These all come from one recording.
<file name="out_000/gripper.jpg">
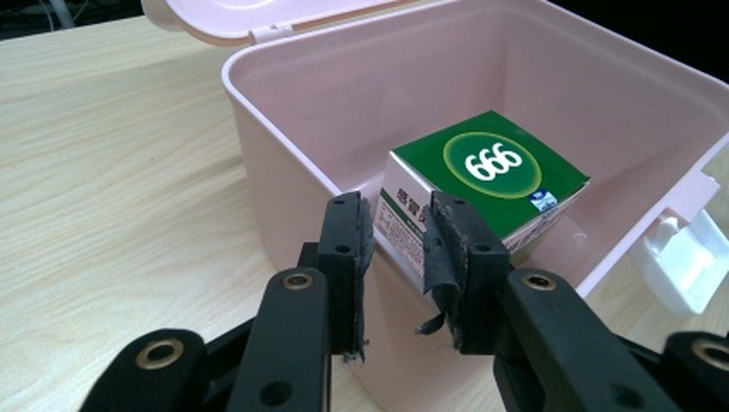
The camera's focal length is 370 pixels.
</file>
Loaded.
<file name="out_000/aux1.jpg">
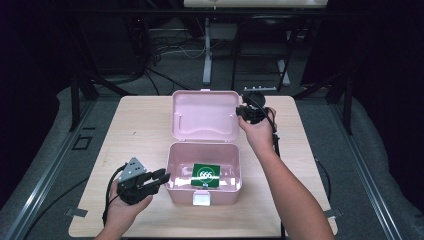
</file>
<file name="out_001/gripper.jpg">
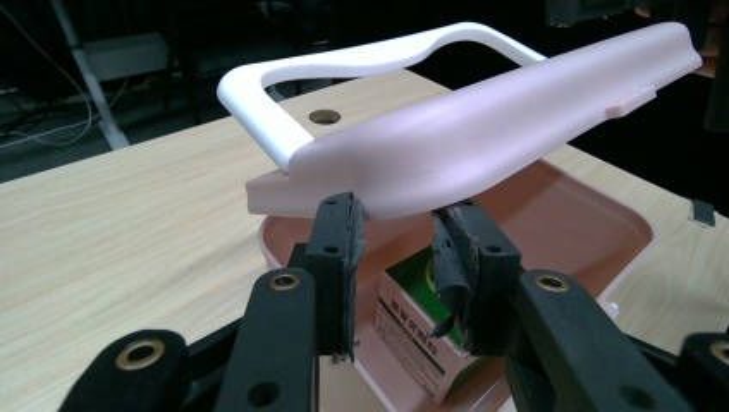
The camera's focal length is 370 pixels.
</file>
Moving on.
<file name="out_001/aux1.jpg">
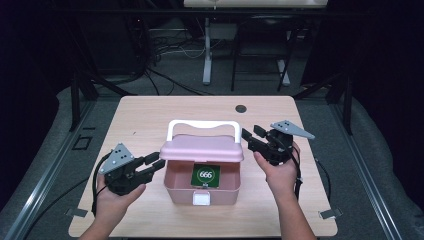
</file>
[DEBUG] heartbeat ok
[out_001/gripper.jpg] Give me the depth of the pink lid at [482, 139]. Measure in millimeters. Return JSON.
{"result_mm": 103}
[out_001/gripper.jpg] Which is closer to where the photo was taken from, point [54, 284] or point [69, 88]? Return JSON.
{"result": "point [54, 284]"}
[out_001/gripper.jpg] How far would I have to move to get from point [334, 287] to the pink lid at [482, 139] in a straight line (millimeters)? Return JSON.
{"result_mm": 59}
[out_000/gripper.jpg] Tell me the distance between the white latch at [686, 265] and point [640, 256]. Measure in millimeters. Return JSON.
{"result_mm": 22}
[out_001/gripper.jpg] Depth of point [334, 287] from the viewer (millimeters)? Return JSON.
{"result_mm": 75}
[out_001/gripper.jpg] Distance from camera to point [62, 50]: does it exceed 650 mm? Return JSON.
{"result": true}
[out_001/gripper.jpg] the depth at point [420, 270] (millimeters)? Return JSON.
{"result_mm": 262}
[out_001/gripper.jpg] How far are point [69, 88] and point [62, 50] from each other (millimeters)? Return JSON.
{"result_mm": 200}
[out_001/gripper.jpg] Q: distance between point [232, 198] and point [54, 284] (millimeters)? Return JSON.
{"result_mm": 177}
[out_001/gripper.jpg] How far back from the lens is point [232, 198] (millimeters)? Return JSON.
{"result_mm": 426}
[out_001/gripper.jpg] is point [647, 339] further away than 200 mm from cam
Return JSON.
{"result": true}
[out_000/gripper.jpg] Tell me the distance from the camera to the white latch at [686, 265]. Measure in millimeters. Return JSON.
{"result_mm": 141}
